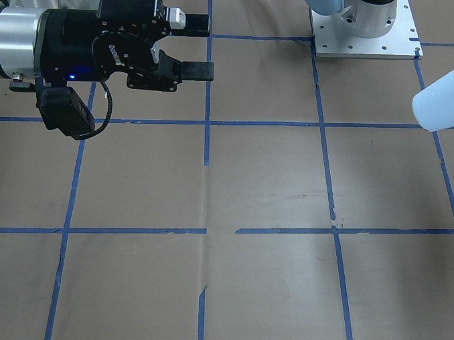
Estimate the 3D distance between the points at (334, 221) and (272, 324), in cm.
22.4
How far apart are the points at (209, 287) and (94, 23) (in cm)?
49.5
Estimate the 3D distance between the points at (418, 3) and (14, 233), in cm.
106.0
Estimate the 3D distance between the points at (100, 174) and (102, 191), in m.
0.035
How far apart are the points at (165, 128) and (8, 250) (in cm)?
36.6
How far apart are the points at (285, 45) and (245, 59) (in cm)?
10.6
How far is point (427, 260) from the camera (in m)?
0.842
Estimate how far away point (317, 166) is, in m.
0.937
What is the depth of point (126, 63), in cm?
51.3
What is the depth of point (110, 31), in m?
0.464
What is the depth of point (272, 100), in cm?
100.4
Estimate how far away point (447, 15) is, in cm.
115.9
